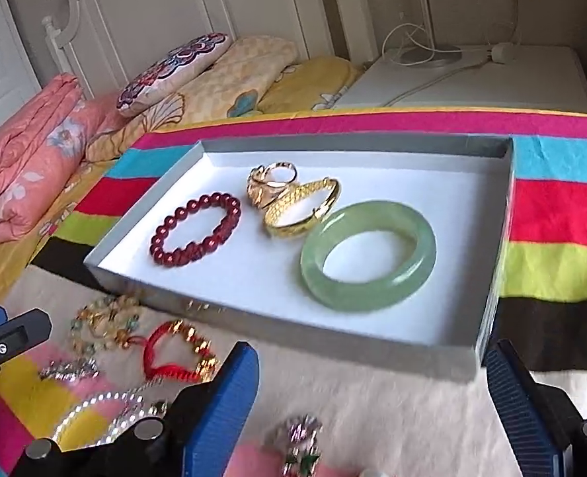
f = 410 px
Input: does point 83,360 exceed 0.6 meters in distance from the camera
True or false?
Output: false
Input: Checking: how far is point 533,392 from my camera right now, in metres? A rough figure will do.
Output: 0.08 meters
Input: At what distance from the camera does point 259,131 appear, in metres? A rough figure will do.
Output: 0.44 meters
